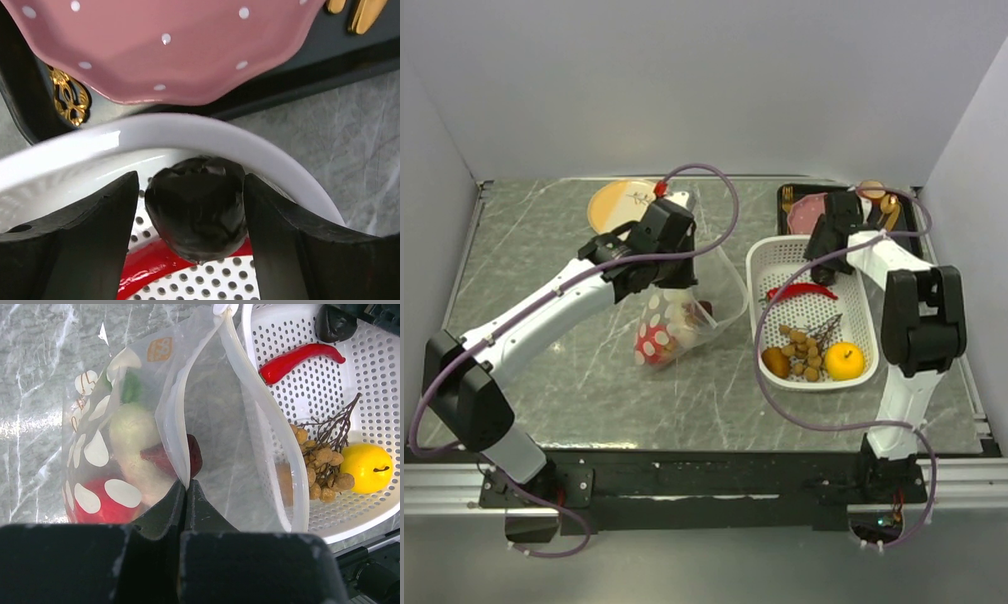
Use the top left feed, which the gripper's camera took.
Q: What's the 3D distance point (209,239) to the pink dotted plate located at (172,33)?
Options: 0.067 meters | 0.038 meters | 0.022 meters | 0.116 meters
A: 0.116 meters
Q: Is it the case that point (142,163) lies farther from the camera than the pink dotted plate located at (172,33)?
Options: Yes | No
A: Yes
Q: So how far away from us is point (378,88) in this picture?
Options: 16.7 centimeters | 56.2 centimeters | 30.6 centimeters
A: 16.7 centimeters
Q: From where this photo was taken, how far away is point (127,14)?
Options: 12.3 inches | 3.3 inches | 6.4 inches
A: 6.4 inches
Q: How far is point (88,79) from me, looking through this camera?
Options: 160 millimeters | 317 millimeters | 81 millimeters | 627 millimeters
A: 160 millimeters
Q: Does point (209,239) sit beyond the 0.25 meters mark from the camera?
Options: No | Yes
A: No
